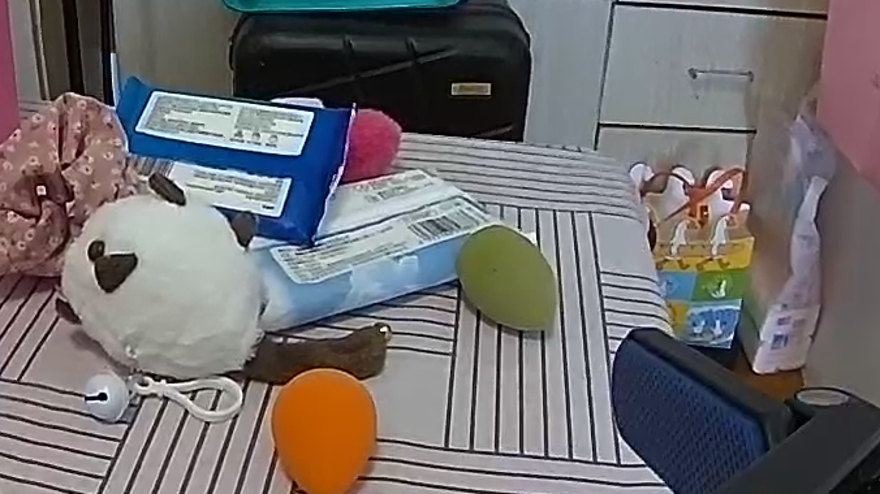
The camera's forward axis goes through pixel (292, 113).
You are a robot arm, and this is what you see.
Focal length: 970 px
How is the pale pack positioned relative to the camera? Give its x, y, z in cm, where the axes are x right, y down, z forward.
(3.7, 5.8, 45.4)
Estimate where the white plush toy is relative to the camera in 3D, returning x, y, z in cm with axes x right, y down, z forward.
(-5.1, 6.2, 37.8)
